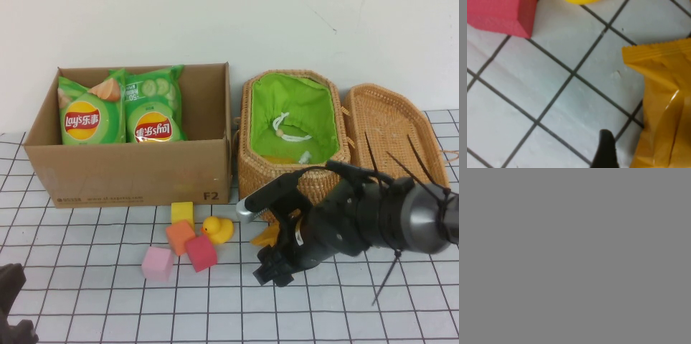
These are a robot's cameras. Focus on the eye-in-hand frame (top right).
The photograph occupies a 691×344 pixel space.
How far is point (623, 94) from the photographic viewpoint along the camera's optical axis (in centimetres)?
14.9

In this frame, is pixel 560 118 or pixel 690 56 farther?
pixel 560 118

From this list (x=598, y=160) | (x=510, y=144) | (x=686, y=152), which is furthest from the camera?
(x=510, y=144)

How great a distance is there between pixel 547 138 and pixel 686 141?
8.4 centimetres

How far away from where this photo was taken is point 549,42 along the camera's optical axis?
149mm

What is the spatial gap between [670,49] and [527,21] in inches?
3.42

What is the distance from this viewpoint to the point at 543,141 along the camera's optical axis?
0.14 metres

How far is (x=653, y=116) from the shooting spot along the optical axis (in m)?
0.12

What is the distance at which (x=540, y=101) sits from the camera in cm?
14.5

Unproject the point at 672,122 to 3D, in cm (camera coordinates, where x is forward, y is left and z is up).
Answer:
(11.6, -5.1, -1.8)

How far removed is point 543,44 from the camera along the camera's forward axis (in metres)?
0.15

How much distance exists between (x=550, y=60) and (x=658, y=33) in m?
0.08

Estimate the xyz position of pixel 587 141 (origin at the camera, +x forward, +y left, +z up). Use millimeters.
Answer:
(145, -6, -36)

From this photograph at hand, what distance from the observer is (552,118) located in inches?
5.69

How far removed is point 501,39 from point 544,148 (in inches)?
3.13

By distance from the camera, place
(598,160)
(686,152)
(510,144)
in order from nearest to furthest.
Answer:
(598,160) → (686,152) → (510,144)

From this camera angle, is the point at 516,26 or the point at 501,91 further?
the point at 501,91

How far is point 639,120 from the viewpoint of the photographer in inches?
5.81

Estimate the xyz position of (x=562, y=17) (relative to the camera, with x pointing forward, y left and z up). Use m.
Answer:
(0.150, 0.011, 0.050)

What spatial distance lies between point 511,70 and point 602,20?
72mm

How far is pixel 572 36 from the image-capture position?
0.15m

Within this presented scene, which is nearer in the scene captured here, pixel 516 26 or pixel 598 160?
pixel 598 160
